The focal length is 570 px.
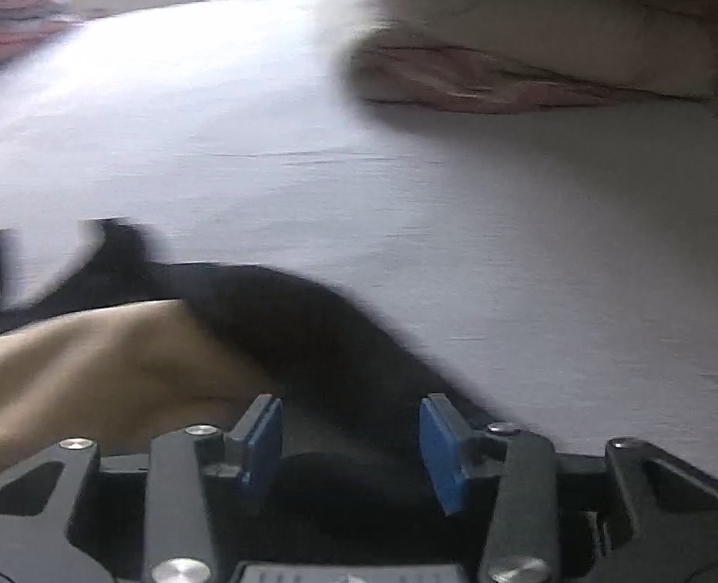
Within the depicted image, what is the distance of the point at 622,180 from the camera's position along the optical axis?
0.421 m

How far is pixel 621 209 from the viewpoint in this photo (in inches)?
15.24

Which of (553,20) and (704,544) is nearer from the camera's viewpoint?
(704,544)

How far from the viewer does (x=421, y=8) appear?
0.500 m

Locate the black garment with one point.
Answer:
(313, 331)

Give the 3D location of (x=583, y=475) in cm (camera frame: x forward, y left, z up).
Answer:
(8.4, -3.6, -3.0)

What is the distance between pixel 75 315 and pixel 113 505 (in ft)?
0.584

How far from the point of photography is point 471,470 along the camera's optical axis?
8.8 cm

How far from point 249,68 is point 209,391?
1.935 feet

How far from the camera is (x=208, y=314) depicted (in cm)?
25.1

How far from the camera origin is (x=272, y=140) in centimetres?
51.9

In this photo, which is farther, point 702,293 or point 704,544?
point 702,293

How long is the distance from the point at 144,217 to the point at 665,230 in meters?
0.385

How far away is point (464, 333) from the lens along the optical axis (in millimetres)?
299

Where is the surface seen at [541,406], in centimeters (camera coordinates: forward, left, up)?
(25.6, -8.5, -5.4)

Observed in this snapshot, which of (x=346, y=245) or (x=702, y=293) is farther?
(x=346, y=245)

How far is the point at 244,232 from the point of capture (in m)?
0.392

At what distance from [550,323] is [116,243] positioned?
24.1 centimetres
